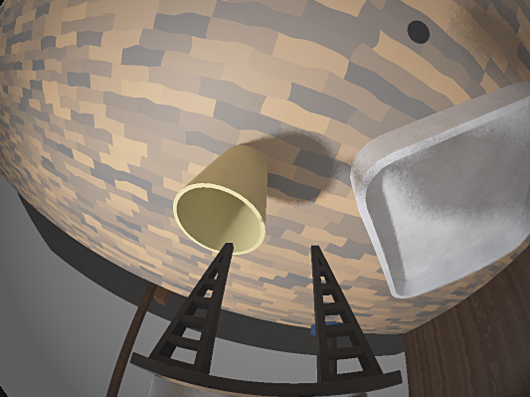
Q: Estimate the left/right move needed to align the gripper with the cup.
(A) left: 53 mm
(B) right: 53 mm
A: A
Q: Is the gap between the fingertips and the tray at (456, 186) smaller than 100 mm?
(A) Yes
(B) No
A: B
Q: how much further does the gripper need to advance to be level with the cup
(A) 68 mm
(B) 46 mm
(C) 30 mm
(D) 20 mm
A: A
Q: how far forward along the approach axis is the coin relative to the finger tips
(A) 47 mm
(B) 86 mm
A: B
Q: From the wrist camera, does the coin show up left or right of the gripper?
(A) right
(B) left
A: A
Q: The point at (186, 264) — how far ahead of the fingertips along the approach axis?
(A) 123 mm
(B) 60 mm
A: A
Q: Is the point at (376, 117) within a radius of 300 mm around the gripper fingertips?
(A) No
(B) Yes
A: B
